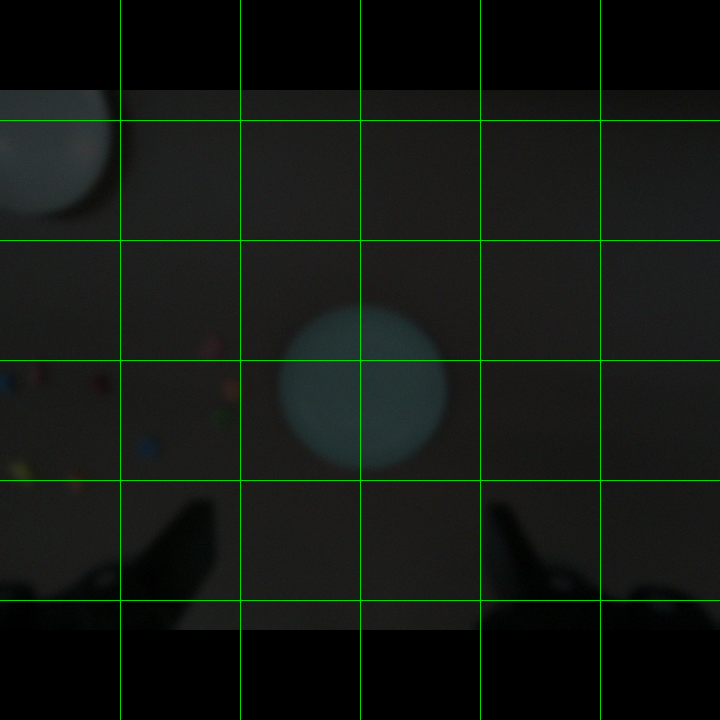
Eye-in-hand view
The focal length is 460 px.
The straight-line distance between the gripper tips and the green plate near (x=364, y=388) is 40.7 centimeters.
